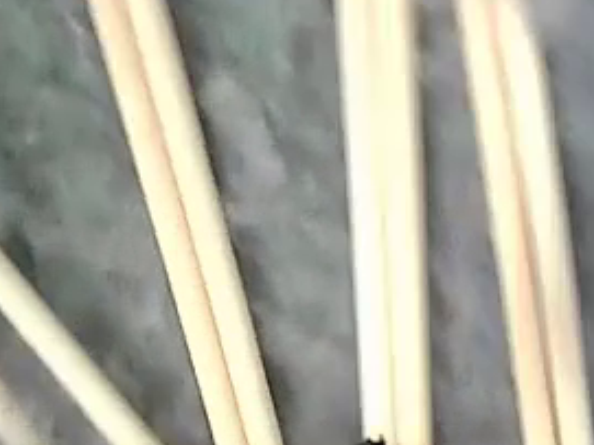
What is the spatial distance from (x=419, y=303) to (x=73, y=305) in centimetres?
5.8

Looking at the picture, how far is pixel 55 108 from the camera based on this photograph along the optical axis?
16.9 cm

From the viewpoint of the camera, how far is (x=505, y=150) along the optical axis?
0.512 feet

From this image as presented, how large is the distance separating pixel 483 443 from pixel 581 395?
19 millimetres

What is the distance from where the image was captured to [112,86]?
167 mm

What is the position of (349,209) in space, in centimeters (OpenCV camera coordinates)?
(0.9, -0.2, 16.3)

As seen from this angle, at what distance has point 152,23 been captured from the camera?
0.163 m

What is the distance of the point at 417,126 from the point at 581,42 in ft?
0.096

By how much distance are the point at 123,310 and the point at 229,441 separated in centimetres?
2.8

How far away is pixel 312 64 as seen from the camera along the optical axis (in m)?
0.162

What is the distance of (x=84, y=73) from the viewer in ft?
0.551

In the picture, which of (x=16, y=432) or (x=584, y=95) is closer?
(x=584, y=95)

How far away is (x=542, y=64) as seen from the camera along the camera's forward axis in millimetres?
155

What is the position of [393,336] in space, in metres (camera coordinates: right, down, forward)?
(0.016, 0.019, 0.162)

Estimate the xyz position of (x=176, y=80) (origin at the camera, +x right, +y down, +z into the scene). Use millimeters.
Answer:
(-18, -22, 164)

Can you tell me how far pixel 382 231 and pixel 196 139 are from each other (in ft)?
0.108

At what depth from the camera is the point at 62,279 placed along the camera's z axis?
0.565 feet

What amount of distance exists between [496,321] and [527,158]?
0.028m

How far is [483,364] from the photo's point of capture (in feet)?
0.534
